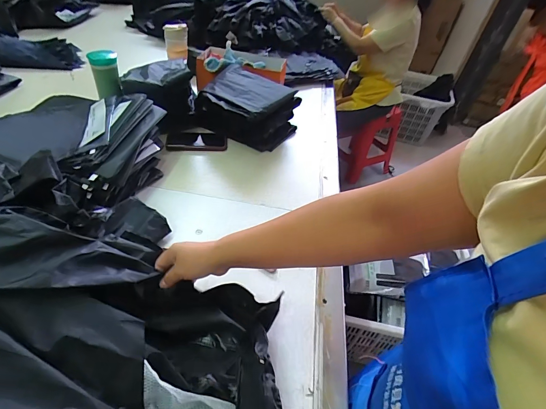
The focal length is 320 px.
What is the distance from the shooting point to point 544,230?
0.204 m

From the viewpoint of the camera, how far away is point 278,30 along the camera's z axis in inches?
68.17

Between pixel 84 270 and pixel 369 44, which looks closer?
pixel 84 270

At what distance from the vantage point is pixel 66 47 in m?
1.194

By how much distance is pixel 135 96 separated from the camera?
75.3cm

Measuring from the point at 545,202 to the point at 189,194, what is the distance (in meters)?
0.651

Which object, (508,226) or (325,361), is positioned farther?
(325,361)

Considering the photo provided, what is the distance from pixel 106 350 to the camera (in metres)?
0.384

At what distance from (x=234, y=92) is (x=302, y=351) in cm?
71.8

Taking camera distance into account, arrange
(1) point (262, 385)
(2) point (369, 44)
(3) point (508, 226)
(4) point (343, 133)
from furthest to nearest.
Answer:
1. (4) point (343, 133)
2. (2) point (369, 44)
3. (1) point (262, 385)
4. (3) point (508, 226)

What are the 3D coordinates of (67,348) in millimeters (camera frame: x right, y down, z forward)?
(-258, 180, 375)

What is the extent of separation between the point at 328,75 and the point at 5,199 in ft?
4.554

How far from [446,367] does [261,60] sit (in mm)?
1222

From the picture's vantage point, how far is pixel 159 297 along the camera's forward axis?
0.474 metres

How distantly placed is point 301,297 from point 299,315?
0.036 m

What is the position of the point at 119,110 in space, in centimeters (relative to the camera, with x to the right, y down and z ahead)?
(-37.5, -22.8, 74.2)

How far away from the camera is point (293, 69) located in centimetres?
144.3

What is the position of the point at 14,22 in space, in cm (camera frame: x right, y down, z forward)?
(-117.9, -82.7, 134.2)

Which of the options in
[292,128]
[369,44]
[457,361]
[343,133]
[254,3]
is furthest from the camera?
[343,133]

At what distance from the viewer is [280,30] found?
5.603 ft

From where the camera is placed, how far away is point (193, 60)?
1.230 meters

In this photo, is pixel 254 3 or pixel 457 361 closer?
pixel 457 361

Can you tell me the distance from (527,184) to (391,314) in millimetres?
1052
